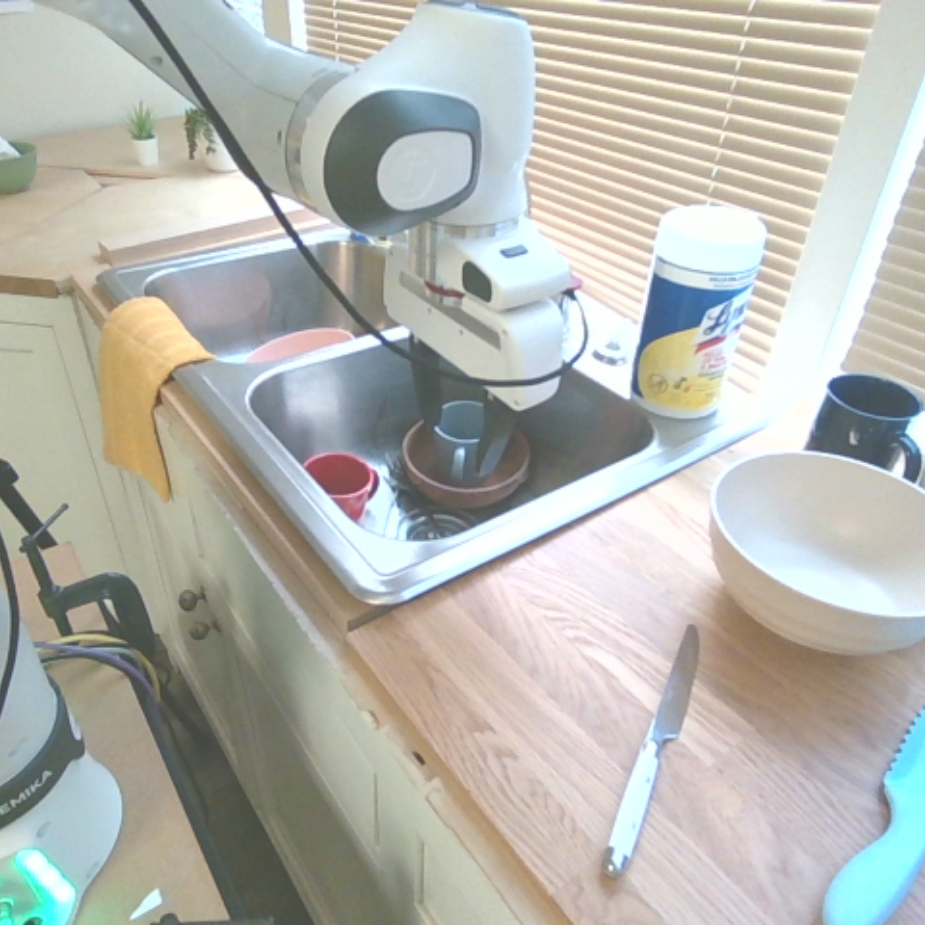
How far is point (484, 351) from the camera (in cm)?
56.9
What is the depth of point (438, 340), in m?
0.622
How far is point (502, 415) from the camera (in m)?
0.605
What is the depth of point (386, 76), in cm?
43.8
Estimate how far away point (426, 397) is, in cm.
69.0
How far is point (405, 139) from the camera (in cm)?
43.3
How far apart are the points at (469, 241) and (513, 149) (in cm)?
6.5
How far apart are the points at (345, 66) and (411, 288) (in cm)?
19.9
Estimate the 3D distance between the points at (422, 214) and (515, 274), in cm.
8.4
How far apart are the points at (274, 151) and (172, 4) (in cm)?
9.5
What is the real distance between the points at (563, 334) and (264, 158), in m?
0.236
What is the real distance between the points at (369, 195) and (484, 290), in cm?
11.3
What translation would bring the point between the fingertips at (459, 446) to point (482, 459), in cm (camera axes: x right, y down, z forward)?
1.6, 1.2, -4.8
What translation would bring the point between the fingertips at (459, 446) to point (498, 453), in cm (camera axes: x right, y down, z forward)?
2.9, 0.8, -4.6
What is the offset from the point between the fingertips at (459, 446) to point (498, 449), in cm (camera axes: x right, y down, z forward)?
2.9, 0.4, -5.0
